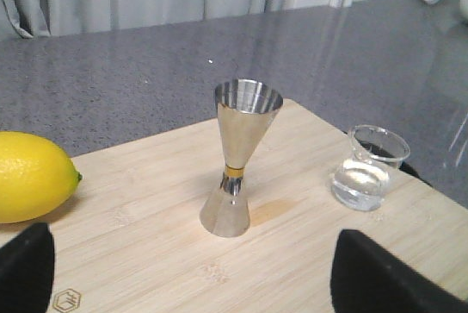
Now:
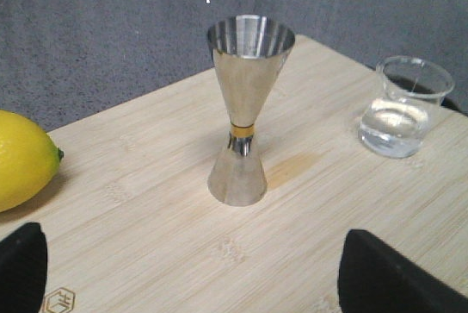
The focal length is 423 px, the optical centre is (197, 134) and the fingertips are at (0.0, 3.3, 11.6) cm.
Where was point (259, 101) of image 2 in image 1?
[250, 149]
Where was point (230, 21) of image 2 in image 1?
[234, 83]
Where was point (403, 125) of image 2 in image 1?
[369, 183]
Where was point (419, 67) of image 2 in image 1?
[383, 135]
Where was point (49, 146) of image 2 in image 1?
[71, 169]
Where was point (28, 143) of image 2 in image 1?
[57, 164]
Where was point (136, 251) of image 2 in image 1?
[135, 265]
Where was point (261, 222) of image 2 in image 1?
[242, 251]
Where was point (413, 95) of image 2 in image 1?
[376, 157]
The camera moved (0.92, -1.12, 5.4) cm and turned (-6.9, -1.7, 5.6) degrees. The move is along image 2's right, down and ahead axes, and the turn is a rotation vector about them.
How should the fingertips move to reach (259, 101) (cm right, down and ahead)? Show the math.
Match in image 1: (250, 149)
Lens distortion: small
Corrected for the turn = (250, 149) rotated by (6.9, 1.7, -5.6) degrees = (262, 92)
Shift in y = 92 - 101 = -9 px, too small to triangulate
Depth by eye ≈ 23.9 cm
Right of the camera = (x - centre x) · depth / focal length = (259 - 197) · 23.9 / 423 = 3.5 cm
Down from the camera = (y - centre y) · depth / focal length = (101 - 134) · 23.9 / 423 = -1.9 cm
Offset = (right, down, depth) - fingertips = (3.5, -1.9, 23.9) - (0.0, 3.3, 11.6) = (3.5, -5.2, 12.3) cm
Would closing now pinch that exact spot? no
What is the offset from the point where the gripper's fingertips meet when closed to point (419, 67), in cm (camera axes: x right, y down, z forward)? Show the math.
Match in image 1: (383, 135)
Lens distortion: small
Corrected for the turn = (383, 135) rotated by (6.9, 1.7, -5.6) degrees = (397, 64)
Shift in x = 397 - 419 = -22 px
Pixels from centre = 397 - 197 = 200 px
Depth = (focal length · move right - pixels from centre · move ahead) / shift = (423 · 0.92 - 200 · 5.4) / (-22) = (389.16 - 1080) / (-22) = -690.84 / (-22) = 31.4 cm
Right of the camera ≈ 16.3 cm
Down from the camera ≈ -4.9 cm
Offset = (right, down, depth) - fingertips = (16.3, -4.9, 31.4) - (0.0, 3.3, 11.6) = (16.3, -8.2, 19.8) cm
Would closing now pinch that exact spot? no
